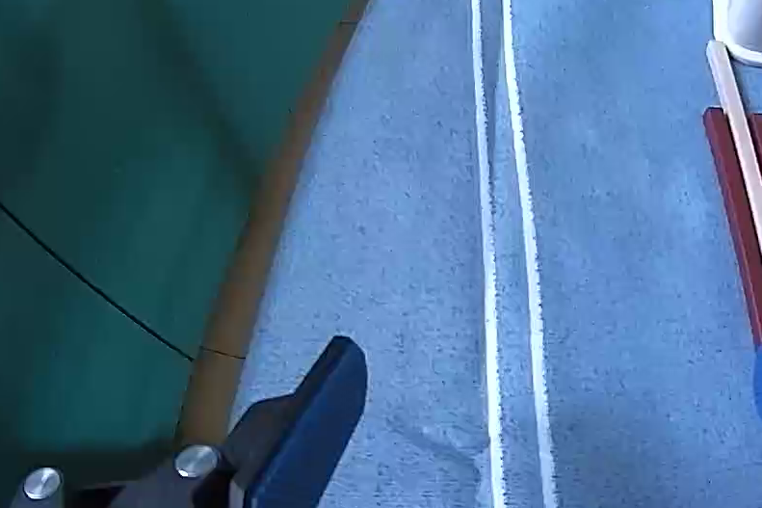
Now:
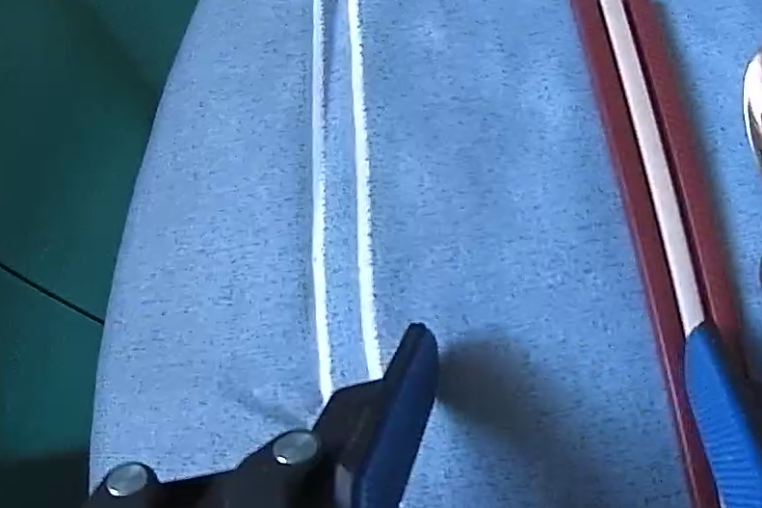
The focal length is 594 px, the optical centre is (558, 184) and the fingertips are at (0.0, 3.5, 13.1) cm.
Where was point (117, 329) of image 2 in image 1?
[272, 361]
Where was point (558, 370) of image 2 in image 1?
[693, 428]
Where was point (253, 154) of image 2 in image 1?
[424, 219]
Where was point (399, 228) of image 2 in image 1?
[565, 302]
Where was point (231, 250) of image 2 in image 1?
[404, 303]
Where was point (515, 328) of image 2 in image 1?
[661, 393]
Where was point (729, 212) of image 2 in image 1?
out of view
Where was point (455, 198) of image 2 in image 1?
[612, 280]
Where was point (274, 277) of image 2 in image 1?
[447, 331]
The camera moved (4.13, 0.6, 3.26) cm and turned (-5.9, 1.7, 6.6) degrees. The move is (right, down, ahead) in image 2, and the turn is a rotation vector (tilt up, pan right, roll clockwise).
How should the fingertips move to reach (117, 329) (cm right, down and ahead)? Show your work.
Same point in image 1: (272, 361)
Lens distortion: too large to triangulate
Estimated depth: about 13.6 cm
Right of the camera: about -13.1 cm
Down from the camera: about 4.3 cm
Offset = (right, down, depth) - fingertips = (-13.1, 4.3, 13.6) - (0.0, 3.5, 13.1) = (-13.1, 0.8, 0.5) cm
Between the fingers? no
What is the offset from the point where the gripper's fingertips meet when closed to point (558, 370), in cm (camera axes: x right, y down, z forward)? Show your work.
Same point in image 1: (693, 428)
Lens distortion: too large to triangulate
Estimated depth: about 13.3 cm
Right of the camera = (x - centre x) * depth / focal length = (558 - 558) * 13.3 / 594 = 0.0 cm
Down from the camera = (y - centre y) * depth / focal length = (370 - 184) * 13.3 / 594 = 4.2 cm
Offset = (right, down, depth) - fingertips = (0.0, 4.2, 13.3) - (0.0, 3.5, 13.1) = (0.0, 0.7, 0.2) cm
Between the fingers? yes
